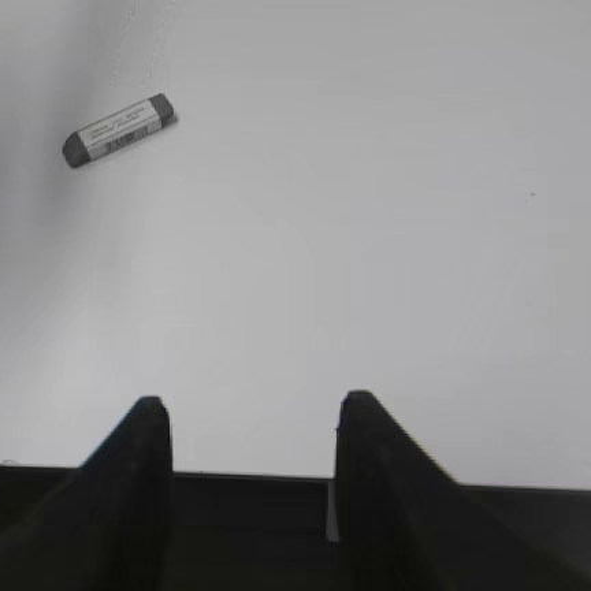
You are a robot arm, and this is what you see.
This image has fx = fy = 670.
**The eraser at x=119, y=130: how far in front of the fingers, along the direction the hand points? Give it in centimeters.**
28

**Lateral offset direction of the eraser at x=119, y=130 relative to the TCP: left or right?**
left

